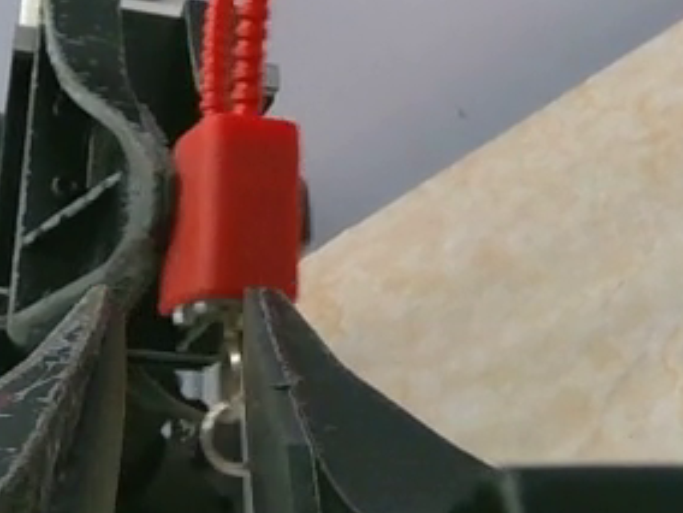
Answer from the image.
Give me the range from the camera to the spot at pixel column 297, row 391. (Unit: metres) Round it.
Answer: 0.10 metres
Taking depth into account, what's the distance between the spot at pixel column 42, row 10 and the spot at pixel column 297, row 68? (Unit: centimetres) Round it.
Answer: 50 centimetres
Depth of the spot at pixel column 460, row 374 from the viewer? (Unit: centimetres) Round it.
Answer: 53 centimetres
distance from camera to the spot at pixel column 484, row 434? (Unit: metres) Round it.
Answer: 0.49 metres
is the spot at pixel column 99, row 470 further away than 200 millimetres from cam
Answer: No
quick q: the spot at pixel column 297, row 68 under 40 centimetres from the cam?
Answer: No
